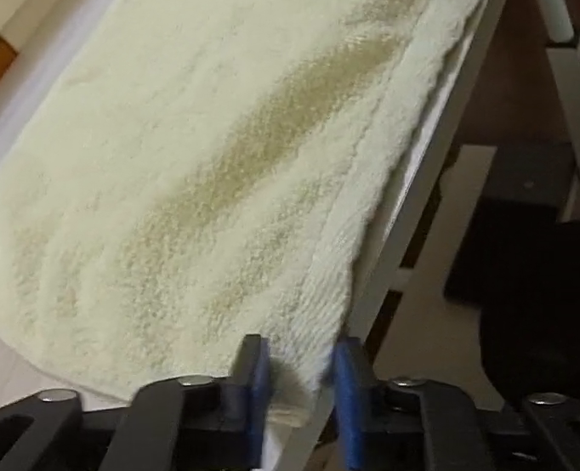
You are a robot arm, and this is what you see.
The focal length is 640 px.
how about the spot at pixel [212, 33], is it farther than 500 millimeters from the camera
No.
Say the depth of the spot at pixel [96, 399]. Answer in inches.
Roughly 8.3 inches from the viewpoint.
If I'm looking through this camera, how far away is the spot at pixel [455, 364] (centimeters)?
About 47.7 centimeters.
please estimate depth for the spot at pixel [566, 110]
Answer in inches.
It's roughly 17.4 inches from the lens.
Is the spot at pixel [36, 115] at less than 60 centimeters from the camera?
Yes.
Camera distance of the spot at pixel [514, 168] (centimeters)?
About 52.9 centimeters from the camera.
